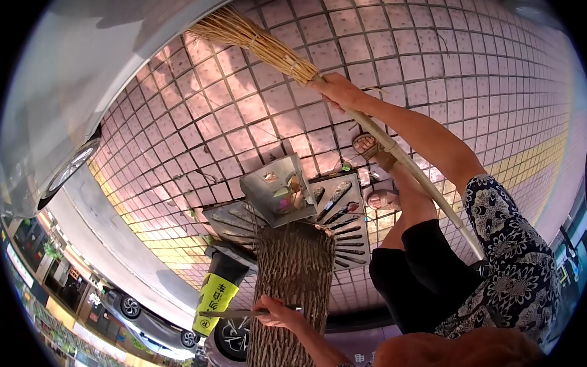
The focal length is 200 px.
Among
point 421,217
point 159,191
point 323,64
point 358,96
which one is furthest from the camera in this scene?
point 159,191

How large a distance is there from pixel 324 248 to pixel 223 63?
37.77 inches

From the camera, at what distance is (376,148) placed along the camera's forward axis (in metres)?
0.705

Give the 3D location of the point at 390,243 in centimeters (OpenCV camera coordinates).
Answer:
(28.8, 18.1, 52.4)

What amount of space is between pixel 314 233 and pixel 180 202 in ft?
2.536

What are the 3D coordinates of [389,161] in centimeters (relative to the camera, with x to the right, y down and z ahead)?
(37.2, -8.5, 70.0)

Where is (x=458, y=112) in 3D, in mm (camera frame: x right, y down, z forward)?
(748, -322, 619)

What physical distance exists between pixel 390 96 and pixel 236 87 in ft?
1.928

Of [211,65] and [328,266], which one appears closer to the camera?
[211,65]

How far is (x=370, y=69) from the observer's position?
590 millimetres

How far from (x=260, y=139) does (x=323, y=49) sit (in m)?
0.427

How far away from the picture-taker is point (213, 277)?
3.232 ft

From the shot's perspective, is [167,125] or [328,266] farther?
[328,266]

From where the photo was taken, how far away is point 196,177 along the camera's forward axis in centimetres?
91.5

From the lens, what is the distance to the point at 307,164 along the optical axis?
0.824 metres

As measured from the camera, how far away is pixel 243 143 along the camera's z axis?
79.5 centimetres

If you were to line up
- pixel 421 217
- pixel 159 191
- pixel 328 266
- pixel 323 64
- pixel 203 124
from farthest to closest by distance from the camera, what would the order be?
pixel 159 191 > pixel 328 266 > pixel 203 124 > pixel 323 64 > pixel 421 217

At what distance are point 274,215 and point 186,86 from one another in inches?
27.60

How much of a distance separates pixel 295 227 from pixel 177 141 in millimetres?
706

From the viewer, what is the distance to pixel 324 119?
718 mm

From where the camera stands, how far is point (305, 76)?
1.340 feet

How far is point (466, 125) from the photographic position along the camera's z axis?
25.02 inches

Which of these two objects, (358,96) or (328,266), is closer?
(358,96)
